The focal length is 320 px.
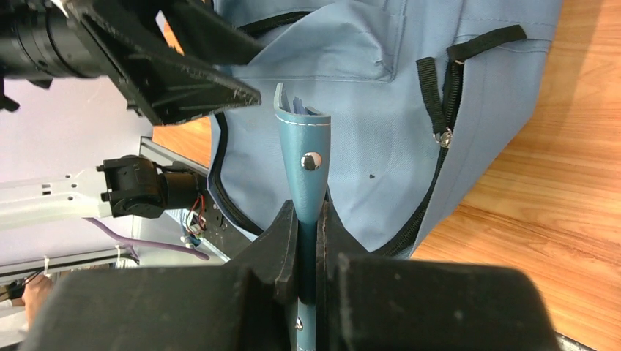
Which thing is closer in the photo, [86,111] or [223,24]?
[223,24]

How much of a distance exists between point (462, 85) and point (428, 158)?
2.08 inches

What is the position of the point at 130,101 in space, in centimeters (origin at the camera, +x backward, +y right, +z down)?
(-22.5, -12.8, -5.2)

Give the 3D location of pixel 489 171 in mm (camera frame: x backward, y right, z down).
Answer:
(-249, 146, -2)

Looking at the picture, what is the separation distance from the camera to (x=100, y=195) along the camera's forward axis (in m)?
0.430

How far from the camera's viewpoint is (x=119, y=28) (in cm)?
18.2

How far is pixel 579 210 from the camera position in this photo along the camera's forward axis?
0.695 ft

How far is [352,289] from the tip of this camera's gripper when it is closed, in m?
0.111

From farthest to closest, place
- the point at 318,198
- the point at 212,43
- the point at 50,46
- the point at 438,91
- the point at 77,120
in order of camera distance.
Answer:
the point at 77,120
the point at 212,43
the point at 50,46
the point at 438,91
the point at 318,198

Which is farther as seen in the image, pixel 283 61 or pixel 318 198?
pixel 283 61

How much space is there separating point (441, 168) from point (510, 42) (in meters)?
0.086

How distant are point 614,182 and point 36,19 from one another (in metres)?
0.399

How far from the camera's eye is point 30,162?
24.56 inches

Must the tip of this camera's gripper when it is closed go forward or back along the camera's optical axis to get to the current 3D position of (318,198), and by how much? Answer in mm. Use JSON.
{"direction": "back", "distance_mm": 35}

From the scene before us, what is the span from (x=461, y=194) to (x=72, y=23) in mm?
260

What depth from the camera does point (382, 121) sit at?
0.232 meters

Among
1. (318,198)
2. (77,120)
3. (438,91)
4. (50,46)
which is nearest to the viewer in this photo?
(318,198)

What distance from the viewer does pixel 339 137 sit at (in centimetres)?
27.0

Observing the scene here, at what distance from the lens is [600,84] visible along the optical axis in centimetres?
20.5

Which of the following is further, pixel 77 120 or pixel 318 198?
pixel 77 120

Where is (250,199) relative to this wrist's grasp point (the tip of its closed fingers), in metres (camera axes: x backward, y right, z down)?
(-0.208, -0.058, 0.012)

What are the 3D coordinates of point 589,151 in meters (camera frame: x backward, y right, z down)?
(-0.208, 0.189, -0.015)

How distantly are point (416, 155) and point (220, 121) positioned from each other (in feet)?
0.851

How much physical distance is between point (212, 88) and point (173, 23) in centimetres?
7.4

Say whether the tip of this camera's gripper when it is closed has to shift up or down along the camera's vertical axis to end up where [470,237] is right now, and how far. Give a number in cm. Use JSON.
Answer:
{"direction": "down", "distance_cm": 3.5}

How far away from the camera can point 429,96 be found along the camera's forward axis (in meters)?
0.195

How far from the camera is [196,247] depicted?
22.42 inches
